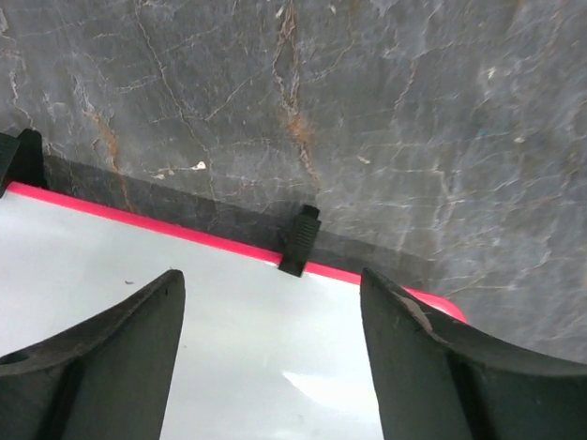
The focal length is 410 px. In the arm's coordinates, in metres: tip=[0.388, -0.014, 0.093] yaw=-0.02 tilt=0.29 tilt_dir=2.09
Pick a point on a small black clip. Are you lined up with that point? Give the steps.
Small black clip: pixel (11, 163)
Where the gripper would land: (294, 172)
Error right in the picture: about -0.135 m
Error up in the picture: about 0.013 m
Picture right, in the arm's axes = (cos(yaw), sin(yaw)) = (cos(-0.02), sin(-0.02)) = (1.000, -0.020)
Picture up, in the arm's axes = (-sin(yaw), cos(yaw)) = (0.020, 1.000)
Move = error right * picture right + error up * picture up = -0.135 * (1.000, -0.020) + 0.013 * (0.020, 1.000) = (-0.135, 0.016) m
Goal = tip + move = (0.388, -0.014) + (-0.135, 0.016) = (0.253, 0.002) m
Length of the move = sqrt((-0.135)^2 + 0.016^2) = 0.136 m
Lined up (within 0.02 m)? 0.136 >= 0.02, so no
